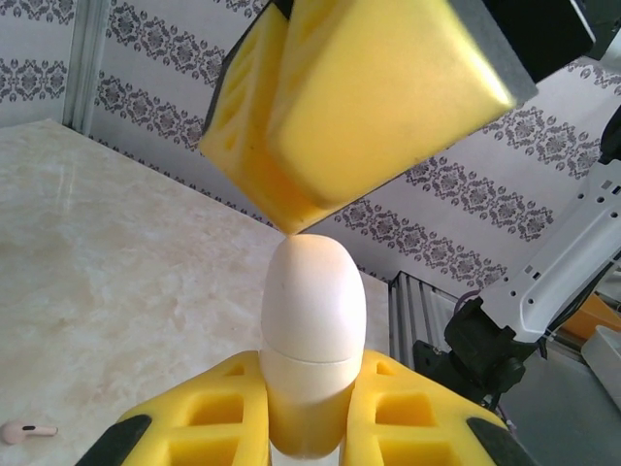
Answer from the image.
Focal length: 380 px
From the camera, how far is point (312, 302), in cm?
The camera is 7 cm from point (312, 302).
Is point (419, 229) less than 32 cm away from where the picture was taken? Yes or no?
No.
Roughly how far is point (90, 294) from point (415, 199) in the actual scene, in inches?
roughly 22 in
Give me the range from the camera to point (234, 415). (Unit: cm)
Maybe 7 cm.
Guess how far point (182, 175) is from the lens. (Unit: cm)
It's 79 cm away.
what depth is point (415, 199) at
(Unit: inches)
Around 28 in.
